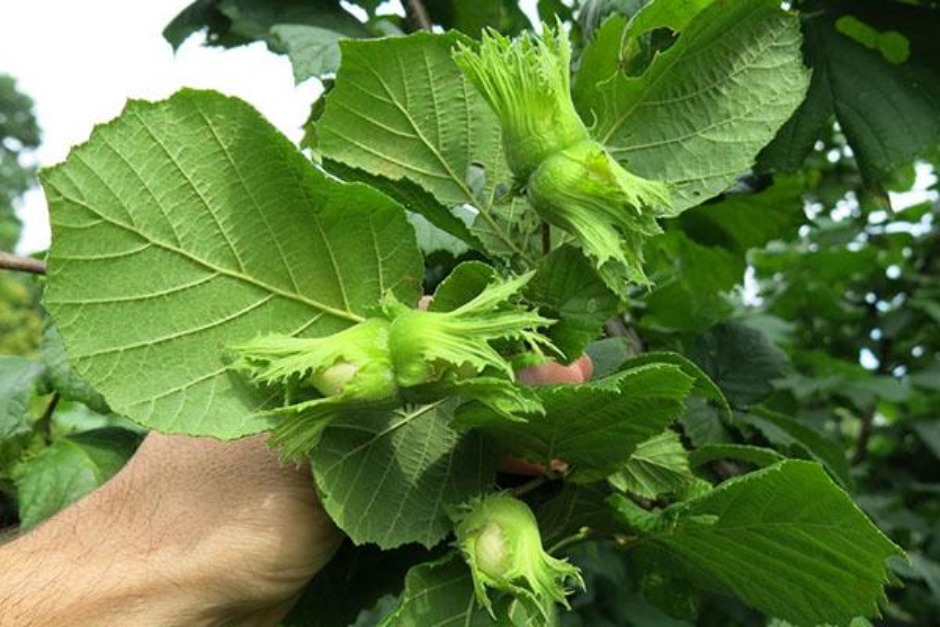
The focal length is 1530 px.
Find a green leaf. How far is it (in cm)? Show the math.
Position in the image: (206, 256)
Edge pixels: (46, 293), (403, 215)
Size in the image = √((403 − 46)² + (293 − 215)²) = 365 px
Actual size ≈ 11.8 cm
Depth = focal length × actual size ÷ size in the image = 1530 × 11.8 ÷ 365 = 49.5 cm
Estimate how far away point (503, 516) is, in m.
0.486
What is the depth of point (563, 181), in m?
0.468
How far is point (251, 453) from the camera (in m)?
0.544
